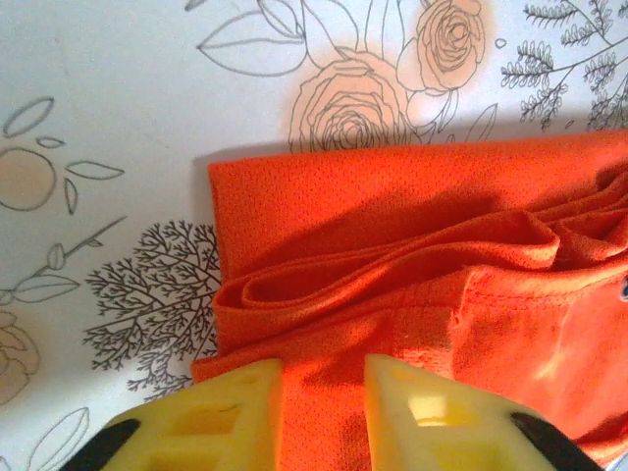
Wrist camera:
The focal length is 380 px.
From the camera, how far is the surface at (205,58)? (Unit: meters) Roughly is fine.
It's 0.08m away.
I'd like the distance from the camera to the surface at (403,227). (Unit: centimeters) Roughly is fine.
Maybe 11cm.
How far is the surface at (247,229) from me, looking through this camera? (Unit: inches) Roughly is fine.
Roughly 4in from the viewpoint.
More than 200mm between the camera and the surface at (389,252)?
no
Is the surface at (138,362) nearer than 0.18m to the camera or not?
yes
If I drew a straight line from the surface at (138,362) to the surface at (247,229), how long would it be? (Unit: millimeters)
That's roughly 46mm.
